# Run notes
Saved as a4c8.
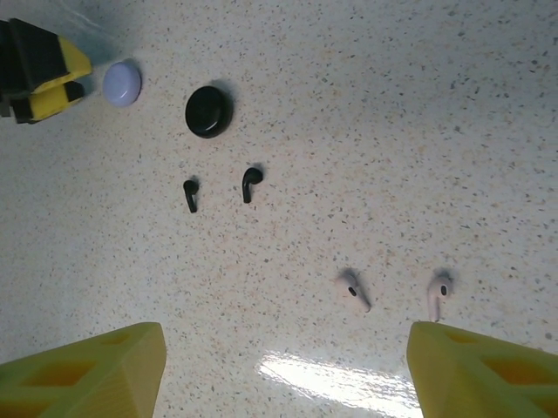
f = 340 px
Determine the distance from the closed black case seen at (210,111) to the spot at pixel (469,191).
22.6 centimetres.

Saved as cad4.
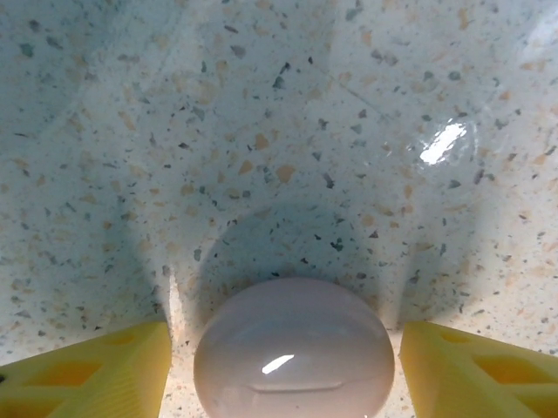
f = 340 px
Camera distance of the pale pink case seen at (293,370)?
7.3 centimetres.

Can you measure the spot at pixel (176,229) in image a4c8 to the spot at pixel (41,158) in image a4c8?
27.6 centimetres.

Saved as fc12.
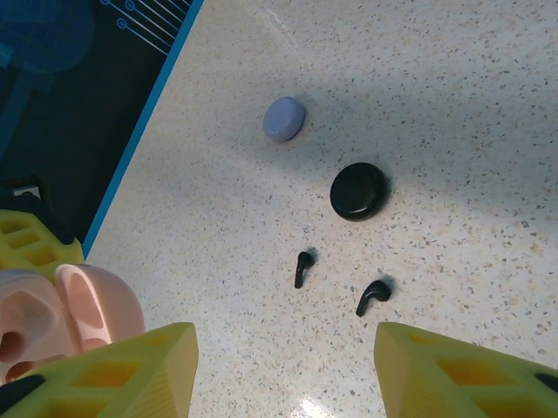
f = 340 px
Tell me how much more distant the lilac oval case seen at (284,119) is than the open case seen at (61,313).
24.5 centimetres.

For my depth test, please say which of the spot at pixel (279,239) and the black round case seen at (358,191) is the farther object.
The spot at pixel (279,239).

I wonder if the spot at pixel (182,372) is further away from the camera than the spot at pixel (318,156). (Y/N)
N.

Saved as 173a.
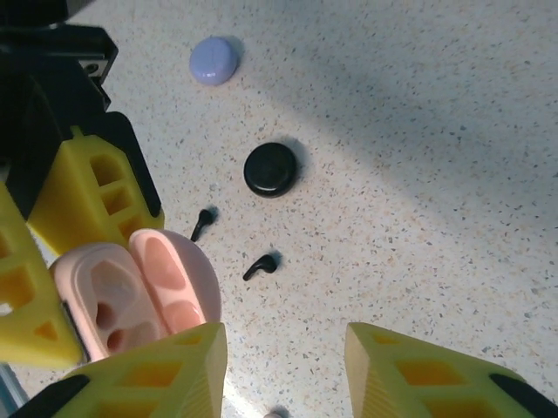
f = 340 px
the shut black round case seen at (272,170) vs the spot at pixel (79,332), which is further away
The shut black round case seen at (272,170).

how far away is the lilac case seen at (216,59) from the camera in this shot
33.0 centimetres.

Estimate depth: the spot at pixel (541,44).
26.4 centimetres.

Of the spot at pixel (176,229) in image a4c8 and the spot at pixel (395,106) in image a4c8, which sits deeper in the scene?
The spot at pixel (176,229) in image a4c8.

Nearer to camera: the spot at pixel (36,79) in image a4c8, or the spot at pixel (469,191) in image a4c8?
The spot at pixel (469,191) in image a4c8.

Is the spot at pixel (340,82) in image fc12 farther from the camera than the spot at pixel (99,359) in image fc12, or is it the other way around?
The spot at pixel (340,82) in image fc12.

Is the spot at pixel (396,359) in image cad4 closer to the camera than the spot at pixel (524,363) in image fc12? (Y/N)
N.

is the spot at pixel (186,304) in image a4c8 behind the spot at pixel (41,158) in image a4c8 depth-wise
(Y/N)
N.

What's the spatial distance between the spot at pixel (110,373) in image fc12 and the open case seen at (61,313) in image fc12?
5.0 centimetres.

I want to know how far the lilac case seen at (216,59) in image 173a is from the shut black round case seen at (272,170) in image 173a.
13.2 centimetres.

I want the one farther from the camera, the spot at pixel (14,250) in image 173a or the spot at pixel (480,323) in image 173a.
The spot at pixel (480,323) in image 173a.

